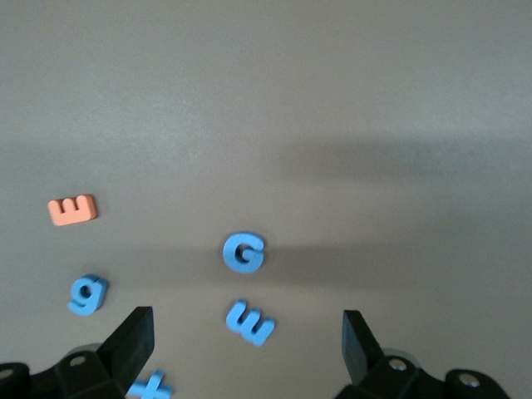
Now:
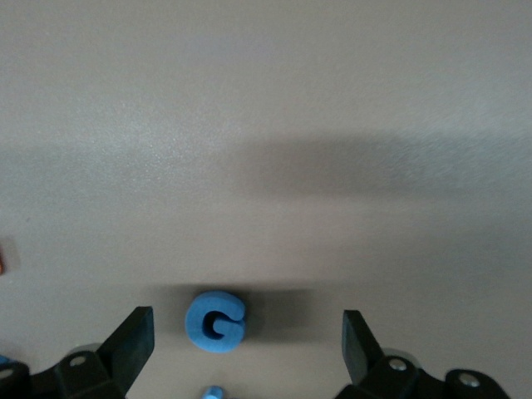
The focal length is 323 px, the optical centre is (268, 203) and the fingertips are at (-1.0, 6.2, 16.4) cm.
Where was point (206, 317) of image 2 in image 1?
[238, 247]
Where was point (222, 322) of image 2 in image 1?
[249, 252]
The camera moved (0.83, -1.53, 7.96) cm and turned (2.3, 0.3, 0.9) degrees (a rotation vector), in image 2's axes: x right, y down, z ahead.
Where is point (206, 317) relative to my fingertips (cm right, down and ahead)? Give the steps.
Same point in image 1: (238, 247)
Lens distortion: small
Without the rotation = (238, 247) rotated by (-2.3, -0.3, -0.9) degrees = (237, 261)
Parallax in y = 261 - 317 = -56 px
Pixels from centre = 261 - 203 = 58 px
Depth = (focal length × move down - pixels from centre × move ahead) / parallax = (323 × (-1.53) - 58 × 7.96) / (-56) = (-494.19 - 461.68) / (-56) = -955.87 / (-56) = 17.1 cm
Right of the camera = (x - centre x) × depth / focal length = (206 - 268) × 17.1 / 323 = -3.3 cm
Down from the camera = (y - centre y) × depth / focal length = (317 - 203) × 17.1 / 323 = 6.0 cm
From the fingertips = (right, down, depth) - fingertips = (-3.3, 6.0, 17.1) - (-1.0, 6.2, 16.4) = (-2.3, -0.2, 0.7) cm
Between the fingers? maybe
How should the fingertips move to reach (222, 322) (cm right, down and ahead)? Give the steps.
Same point in image 1: (249, 252)
Lens distortion: small
Without the rotation = (249, 252) rotated by (-2.3, -0.3, -0.9) degrees = (248, 266)
Parallax in y = 266 - 322 = -56 px
Pixels from centre = 266 - 203 = 63 px
Depth = (focal length × move down - pixels from centre × move ahead) / parallax = (323 × (-1.53) - 63 × 7.96) / (-56) = (-494.19 - 501.48) / (-56) = -995.67 / (-56) = 17.8 cm
Right of the camera = (x - centre x) × depth / focal length = (222 - 268) × 17.8 / 323 = -2.5 cm
Down from the camera = (y - centre y) × depth / focal length = (322 - 203) × 17.8 / 323 = 6.6 cm
From the fingertips = (right, down, depth) - fingertips = (-2.5, 6.6, 17.8) - (-1.0, 6.2, 16.4) = (-1.5, 0.4, 1.4) cm
Between the fingers? maybe
